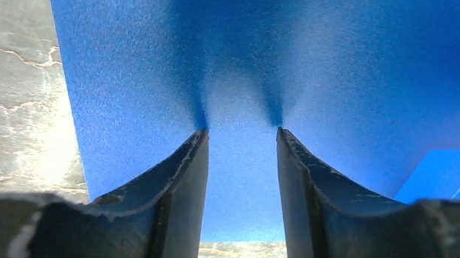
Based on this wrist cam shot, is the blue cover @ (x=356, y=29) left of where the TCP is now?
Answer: No
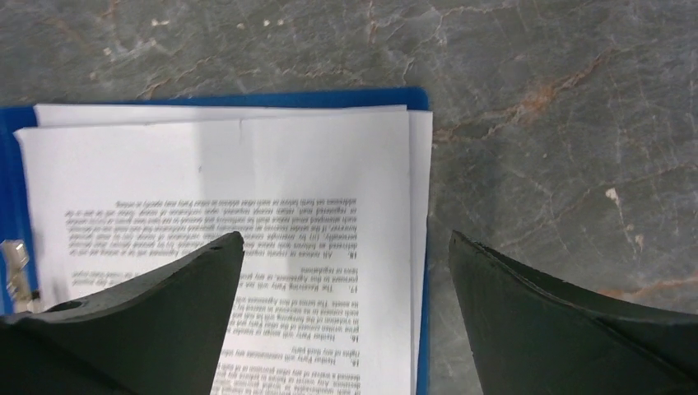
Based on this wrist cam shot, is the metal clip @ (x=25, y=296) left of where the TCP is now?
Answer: Yes
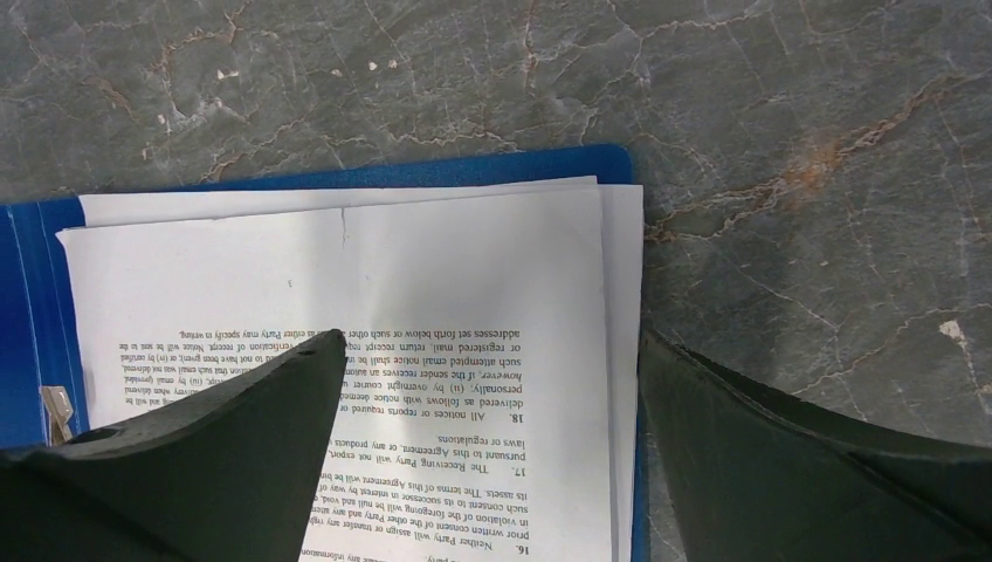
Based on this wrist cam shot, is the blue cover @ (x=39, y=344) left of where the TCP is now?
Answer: Yes
